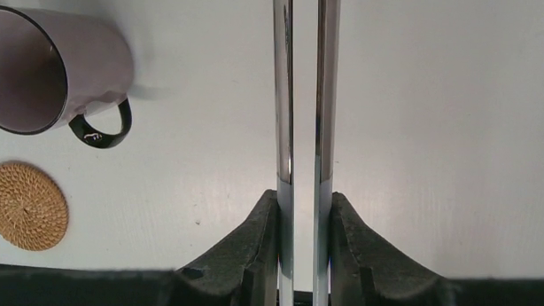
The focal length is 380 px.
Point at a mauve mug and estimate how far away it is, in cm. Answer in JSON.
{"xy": [42, 60], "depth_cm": 32.9}
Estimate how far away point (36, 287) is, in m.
0.034
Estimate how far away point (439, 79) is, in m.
0.303
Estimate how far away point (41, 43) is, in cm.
32.1
